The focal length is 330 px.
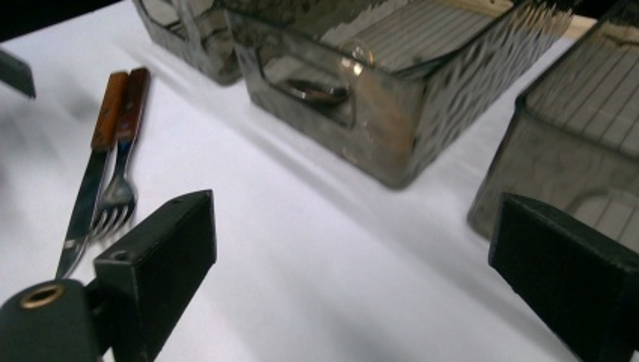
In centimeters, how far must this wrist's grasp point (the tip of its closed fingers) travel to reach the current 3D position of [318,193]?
8.7

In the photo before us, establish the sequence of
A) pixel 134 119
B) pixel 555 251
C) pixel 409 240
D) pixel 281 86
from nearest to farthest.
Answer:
1. pixel 555 251
2. pixel 409 240
3. pixel 281 86
4. pixel 134 119

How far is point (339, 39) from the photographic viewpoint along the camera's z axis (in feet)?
1.01

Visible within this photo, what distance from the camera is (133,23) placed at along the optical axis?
39.6 centimetres

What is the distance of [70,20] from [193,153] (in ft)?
1.17

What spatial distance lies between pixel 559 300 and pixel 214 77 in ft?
0.93

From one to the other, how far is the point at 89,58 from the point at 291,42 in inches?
11.53

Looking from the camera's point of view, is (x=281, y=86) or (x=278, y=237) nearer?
(x=278, y=237)

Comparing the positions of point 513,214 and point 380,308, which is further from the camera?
point 380,308

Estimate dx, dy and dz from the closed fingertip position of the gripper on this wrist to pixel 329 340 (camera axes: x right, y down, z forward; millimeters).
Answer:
(-4, 64, 33)

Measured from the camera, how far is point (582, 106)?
0.741 feet

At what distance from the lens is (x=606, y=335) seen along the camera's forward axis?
0.06m

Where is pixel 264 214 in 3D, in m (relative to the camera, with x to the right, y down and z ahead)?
(-0.032, 0.020, 0.193)

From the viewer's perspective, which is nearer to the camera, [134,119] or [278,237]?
[278,237]

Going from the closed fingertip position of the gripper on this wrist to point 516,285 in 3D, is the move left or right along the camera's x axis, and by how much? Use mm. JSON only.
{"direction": "right", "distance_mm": 43}

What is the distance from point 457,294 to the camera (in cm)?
15.3

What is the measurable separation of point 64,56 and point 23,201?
21.8 centimetres

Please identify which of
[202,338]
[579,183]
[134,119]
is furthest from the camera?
[134,119]

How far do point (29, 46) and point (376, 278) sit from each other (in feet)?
1.56

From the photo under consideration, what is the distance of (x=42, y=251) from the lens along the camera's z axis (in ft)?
0.63

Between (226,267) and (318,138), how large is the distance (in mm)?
100

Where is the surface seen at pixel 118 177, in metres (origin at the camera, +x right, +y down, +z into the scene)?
(-0.136, -0.003, 0.221)

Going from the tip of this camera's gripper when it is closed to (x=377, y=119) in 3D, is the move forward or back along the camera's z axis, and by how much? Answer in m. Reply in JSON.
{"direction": "forward", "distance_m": 0.053}

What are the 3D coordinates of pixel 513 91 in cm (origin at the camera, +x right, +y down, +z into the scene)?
(14.5, -6.7, 24.3)

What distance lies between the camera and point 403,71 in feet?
0.90

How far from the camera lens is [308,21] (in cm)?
27.3

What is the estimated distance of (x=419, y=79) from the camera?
13.7 cm
